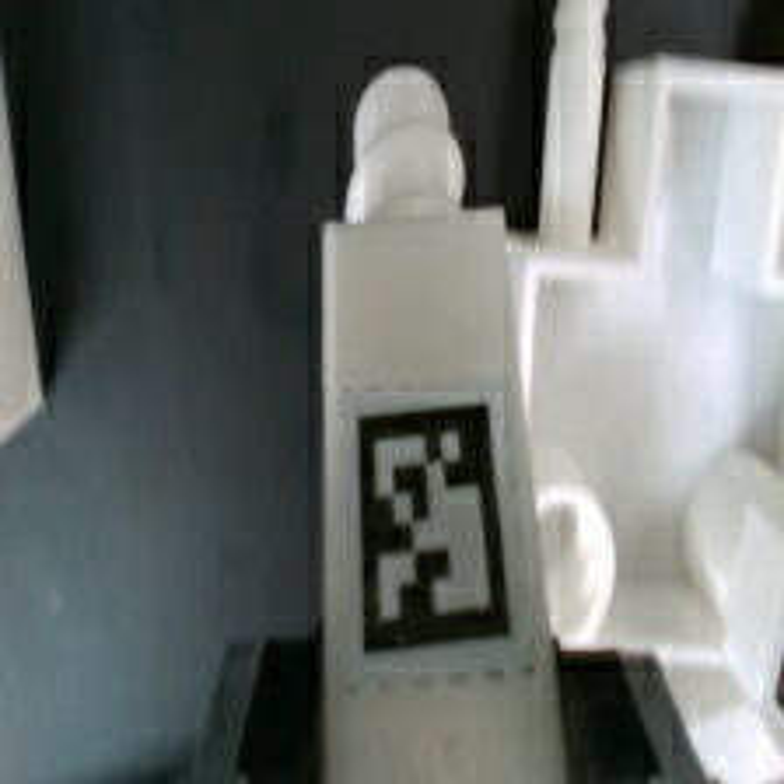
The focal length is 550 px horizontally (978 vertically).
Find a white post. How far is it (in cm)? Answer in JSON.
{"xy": [579, 54], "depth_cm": 15.5}
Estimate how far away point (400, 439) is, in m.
0.075
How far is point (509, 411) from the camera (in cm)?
7.6
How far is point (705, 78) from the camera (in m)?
0.147
